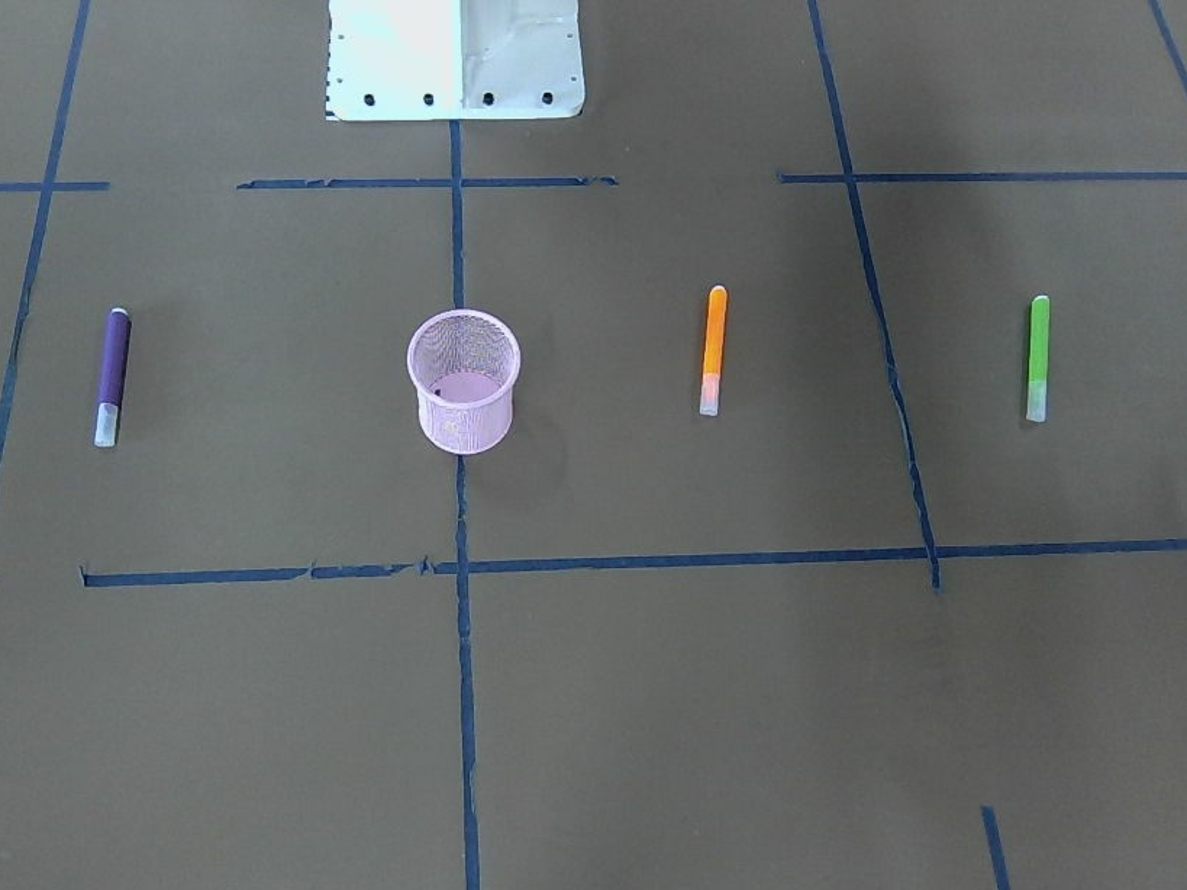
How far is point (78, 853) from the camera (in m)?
0.73
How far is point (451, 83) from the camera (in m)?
1.00
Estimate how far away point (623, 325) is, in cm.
93.5
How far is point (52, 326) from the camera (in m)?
0.91
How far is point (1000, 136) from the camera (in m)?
1.06
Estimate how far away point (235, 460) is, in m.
0.87
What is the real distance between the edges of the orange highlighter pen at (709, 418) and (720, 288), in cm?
13.2
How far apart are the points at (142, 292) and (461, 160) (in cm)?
33.5
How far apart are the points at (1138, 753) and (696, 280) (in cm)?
54.5
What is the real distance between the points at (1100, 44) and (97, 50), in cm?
109.2
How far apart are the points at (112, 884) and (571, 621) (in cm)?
39.1
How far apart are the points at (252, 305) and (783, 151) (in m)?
0.55
